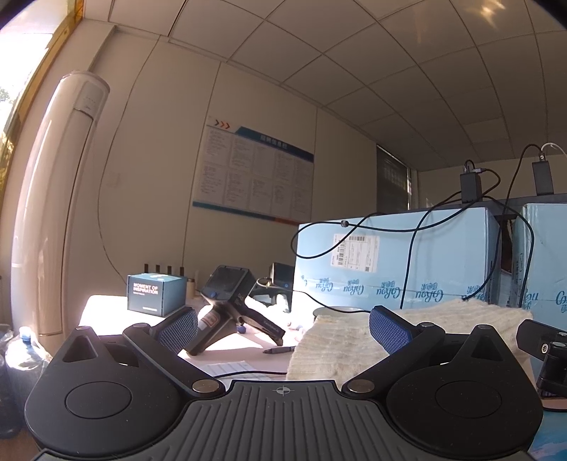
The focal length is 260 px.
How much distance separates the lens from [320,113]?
8.900 feet

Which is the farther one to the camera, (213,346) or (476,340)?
(213,346)

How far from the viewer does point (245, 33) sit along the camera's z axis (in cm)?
162.4

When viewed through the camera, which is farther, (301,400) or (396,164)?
(396,164)

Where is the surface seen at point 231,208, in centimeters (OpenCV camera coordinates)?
(-43.6, -29.2, 208.2)

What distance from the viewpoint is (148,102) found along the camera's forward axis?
161.1 cm

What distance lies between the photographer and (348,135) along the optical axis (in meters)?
2.99

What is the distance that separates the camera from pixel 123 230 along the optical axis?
1555 millimetres

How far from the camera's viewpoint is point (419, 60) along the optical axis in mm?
1657

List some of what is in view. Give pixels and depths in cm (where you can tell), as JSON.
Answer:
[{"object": "notice board", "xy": [255, 173], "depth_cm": 222.1}, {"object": "white worktop", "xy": [106, 312], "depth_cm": 53.3}, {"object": "pen", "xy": [280, 350], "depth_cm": 46.9}, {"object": "small dark box", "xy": [156, 294], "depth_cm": 61.0}, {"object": "tall white air conditioner", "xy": [60, 198], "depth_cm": 95.1}, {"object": "sweater", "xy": [340, 348]}]

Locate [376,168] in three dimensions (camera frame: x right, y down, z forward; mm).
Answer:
(1233, -1034, 3333)

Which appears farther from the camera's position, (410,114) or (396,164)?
(396,164)

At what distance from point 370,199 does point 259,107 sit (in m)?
1.80

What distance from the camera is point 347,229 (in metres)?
0.54

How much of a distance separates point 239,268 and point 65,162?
1224 mm

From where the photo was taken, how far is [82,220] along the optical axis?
1.36 meters

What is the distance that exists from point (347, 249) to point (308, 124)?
2408 mm

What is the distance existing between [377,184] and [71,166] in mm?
3333
